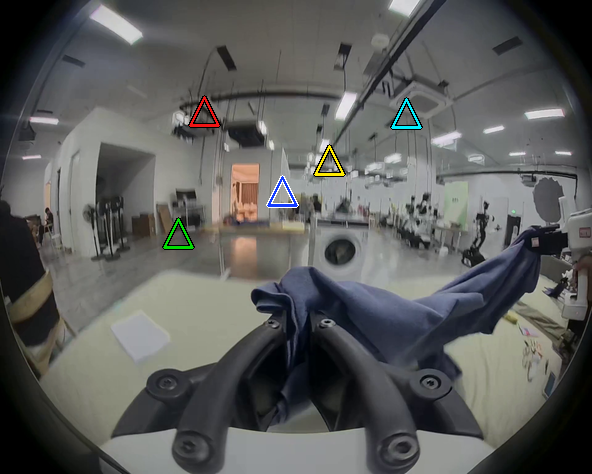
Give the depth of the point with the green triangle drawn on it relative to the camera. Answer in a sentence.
The range from the camera to the point with the green triangle drawn on it is 4.27 meters.
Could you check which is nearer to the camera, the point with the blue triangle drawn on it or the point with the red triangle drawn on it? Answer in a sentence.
Of the two, the point with the blue triangle drawn on it and the point with the red triangle drawn on it, the one nearest the camera is the point with the red triangle drawn on it.
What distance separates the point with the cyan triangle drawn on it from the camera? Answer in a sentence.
The point with the cyan triangle drawn on it is at a depth of 5.18 meters.
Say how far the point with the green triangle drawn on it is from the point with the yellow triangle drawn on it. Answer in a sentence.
The distance from the point with the green triangle drawn on it to the point with the yellow triangle drawn on it is 6.90 meters.
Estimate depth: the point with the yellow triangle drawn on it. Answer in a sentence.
The distance from the camera to the point with the yellow triangle drawn on it is 7.64 meters.
